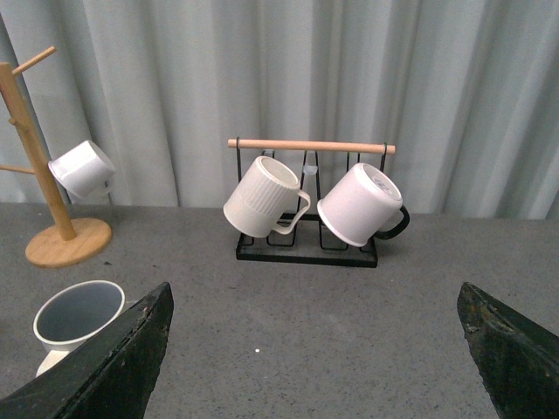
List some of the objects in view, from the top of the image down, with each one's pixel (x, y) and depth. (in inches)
1. white mug: [84, 170]; 20.4 in
2. white mug: [268, 187]; 18.5 in
3. white mug: [355, 209]; 18.3 in
4. wooden mug tree: [69, 242]; 22.9 in
5. black metal mug rack: [329, 250]; 22.6 in
6. white mug: [79, 312]; 14.4 in

